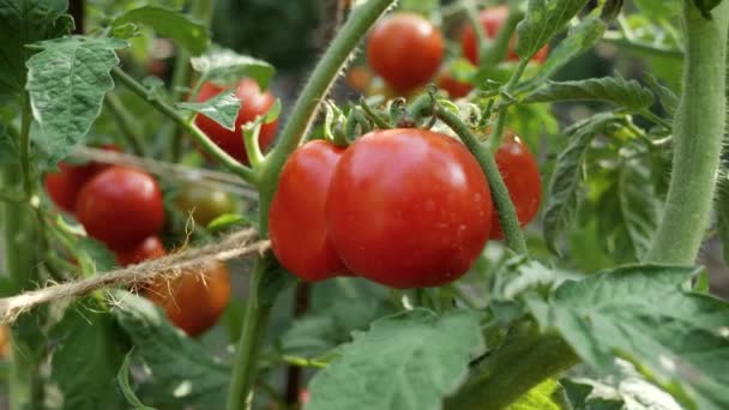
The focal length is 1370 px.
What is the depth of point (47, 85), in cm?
55.6
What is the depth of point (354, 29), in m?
0.625
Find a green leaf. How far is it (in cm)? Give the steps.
Location: (570, 176)
Edge pixels: (547, 246), (597, 114)
Size in the image = sqrt((597 - 547)^2 + (246 - 114)^2) = 141 px
Actual size: about 6.8 cm
Distance = focal length * actual size / size in the image = 1370 * 6.8 / 141 = 66.1 cm
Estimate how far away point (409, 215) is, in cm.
54.7
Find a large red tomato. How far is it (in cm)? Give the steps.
Location: (408, 207)
Edge pixels: (332, 180), (487, 236)
Size in the image = sqrt((487 - 332)^2 + (236 - 180)^2) = 165 px
Actual size: about 6.6 cm
Distance = focal length * actual size / size in the image = 1370 * 6.6 / 165 = 54.8 cm
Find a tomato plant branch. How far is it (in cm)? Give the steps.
Location: (188, 128)
Edge pixels: (113, 68), (255, 182)
Size in the image = sqrt((255 - 113)^2 + (182 - 68)^2) = 182 px
Actual size: about 8.6 cm
Distance = focal length * actual size / size in the image = 1370 * 8.6 / 182 = 64.7 cm
